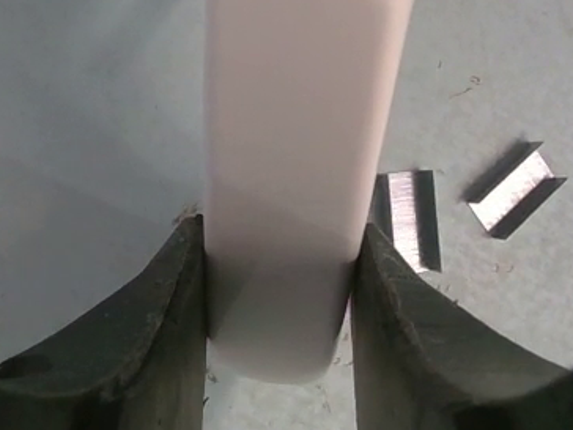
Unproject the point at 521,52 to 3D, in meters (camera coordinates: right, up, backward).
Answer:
(0.065, 0.045, -0.183)

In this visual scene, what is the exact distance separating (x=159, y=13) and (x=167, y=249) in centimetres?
6.0

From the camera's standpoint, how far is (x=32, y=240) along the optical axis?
0.486 ft

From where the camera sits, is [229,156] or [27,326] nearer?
[229,156]

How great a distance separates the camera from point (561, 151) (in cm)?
18.8

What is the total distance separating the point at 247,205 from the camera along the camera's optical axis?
109mm

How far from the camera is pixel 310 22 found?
0.09 m

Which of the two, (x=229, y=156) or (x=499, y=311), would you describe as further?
(x=499, y=311)

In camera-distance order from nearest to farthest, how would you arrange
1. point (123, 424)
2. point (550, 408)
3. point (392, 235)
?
point (550, 408), point (123, 424), point (392, 235)

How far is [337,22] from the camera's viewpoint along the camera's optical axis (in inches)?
3.47

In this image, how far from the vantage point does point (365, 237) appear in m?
0.13

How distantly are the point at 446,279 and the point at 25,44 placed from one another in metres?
0.12

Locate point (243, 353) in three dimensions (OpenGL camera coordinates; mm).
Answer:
(-8, -26, -131)

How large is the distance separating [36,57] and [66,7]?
1.3 centimetres

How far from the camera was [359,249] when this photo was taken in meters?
0.12

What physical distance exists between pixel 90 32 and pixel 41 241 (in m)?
0.05

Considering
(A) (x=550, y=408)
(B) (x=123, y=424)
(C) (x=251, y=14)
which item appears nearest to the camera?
(A) (x=550, y=408)

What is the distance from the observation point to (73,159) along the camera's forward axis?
15.0cm

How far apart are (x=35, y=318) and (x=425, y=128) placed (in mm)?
105

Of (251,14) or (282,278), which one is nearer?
(251,14)

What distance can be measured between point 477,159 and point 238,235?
9.1 centimetres

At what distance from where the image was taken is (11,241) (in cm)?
14.7

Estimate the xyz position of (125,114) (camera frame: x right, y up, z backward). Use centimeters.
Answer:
(-3.7, 2.3, -15.2)
